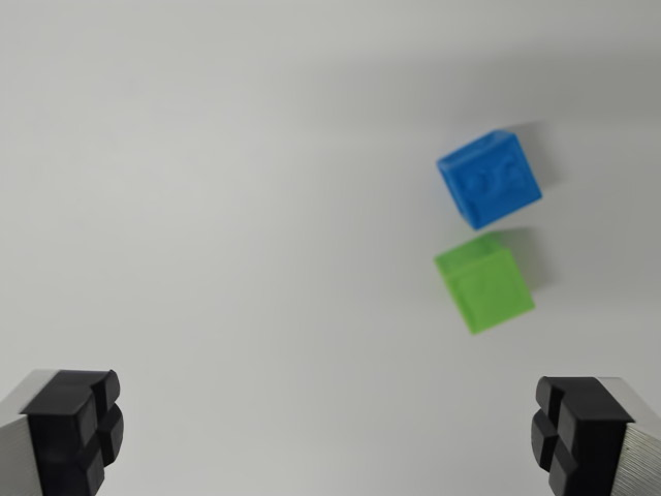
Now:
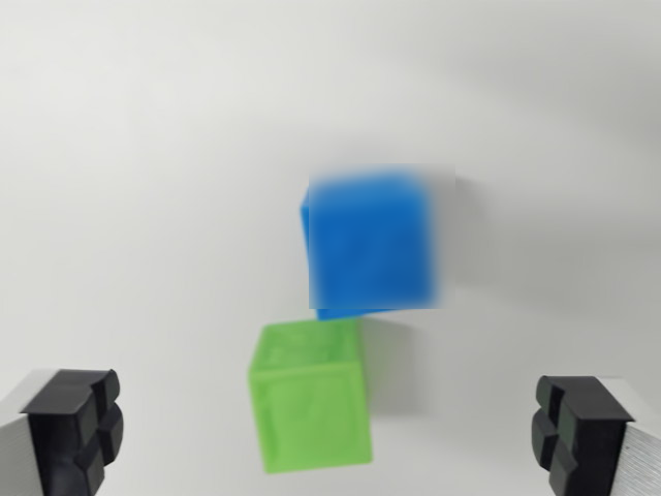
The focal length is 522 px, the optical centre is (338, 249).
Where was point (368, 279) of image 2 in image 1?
[496, 196]
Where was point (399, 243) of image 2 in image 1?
[507, 168]
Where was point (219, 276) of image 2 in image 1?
[397, 235]
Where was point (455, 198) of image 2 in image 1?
[528, 135]
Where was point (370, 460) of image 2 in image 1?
[534, 306]
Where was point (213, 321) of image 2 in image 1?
[402, 265]
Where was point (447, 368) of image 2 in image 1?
[560, 245]
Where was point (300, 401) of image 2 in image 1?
[478, 283]
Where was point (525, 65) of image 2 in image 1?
[543, 41]
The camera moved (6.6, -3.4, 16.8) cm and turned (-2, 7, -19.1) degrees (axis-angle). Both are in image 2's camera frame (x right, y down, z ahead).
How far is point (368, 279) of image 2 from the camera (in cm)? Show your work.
Same point in image 1: (496, 196)
Lens distortion: small
Without the rotation = (496, 196) rotated by (2, -7, 19.1) degrees = (441, 223)
Parallax in x = 441 − 368 = 73 px
Pixels from centre = 441 − 338 = 103 px
Depth = (focal length × move right − pixels from centre × move ahead) ÷ parallax = (522 × 6.6 − 103 × 16.8) ÷ 73 = (3445.2 − 1730.4) ÷ 73 = 1714.8 ÷ 73 = 23.5 cm
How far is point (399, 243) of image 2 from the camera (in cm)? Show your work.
Same point in image 1: (507, 168)
Lens distortion: small
Without the rotation = (507, 168) rotated by (2, -7, 19.1) degrees = (460, 200)
Parallax in x = 460 − 399 = 61 px
Pixels from centre = 460 − 338 = 122 px
Depth = (focal length × move right − pixels from centre × move ahead) ÷ parallax = (522 × 6.6 − 122 × 16.8) ÷ 61 = (3445.2 − 2049.6) ÷ 61 = 1395.6 ÷ 61 = 22.9 cm
